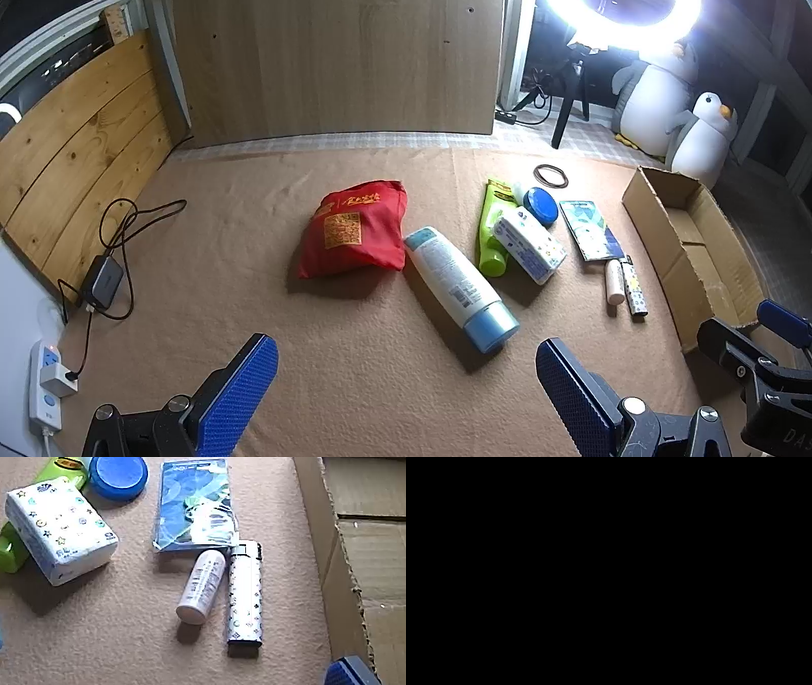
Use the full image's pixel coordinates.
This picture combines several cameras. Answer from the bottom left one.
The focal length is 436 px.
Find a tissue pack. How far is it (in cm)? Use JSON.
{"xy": [60, 533], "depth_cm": 29.2}
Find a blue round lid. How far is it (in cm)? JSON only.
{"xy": [118, 474], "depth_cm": 35.4}
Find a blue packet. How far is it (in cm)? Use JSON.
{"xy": [198, 505], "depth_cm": 32.9}
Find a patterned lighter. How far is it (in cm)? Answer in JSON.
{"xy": [245, 600], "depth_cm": 27.8}
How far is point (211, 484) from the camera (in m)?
0.351
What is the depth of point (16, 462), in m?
0.405
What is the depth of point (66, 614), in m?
0.294
